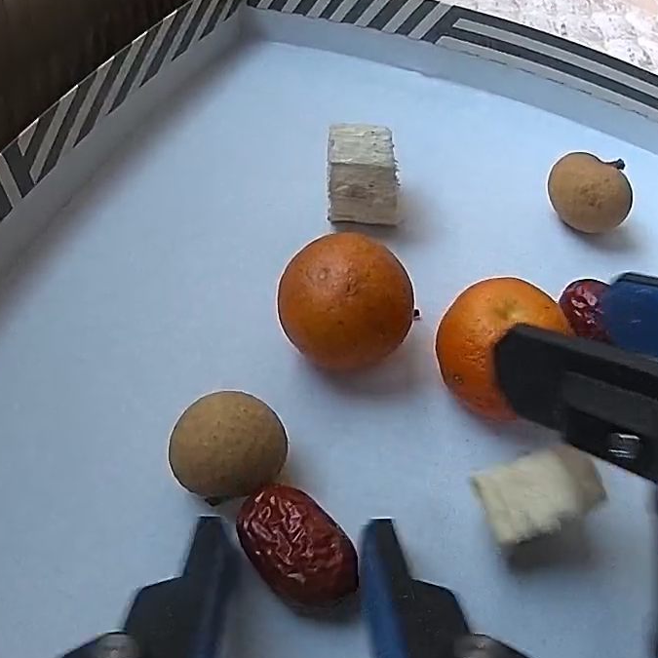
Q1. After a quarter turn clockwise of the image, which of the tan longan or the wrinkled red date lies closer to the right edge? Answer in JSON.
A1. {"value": "the tan longan"}

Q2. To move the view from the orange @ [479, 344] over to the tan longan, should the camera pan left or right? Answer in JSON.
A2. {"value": "left"}

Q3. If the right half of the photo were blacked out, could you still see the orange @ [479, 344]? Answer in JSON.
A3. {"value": "no"}

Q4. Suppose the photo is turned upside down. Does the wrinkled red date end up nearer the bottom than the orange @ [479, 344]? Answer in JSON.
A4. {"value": "no"}

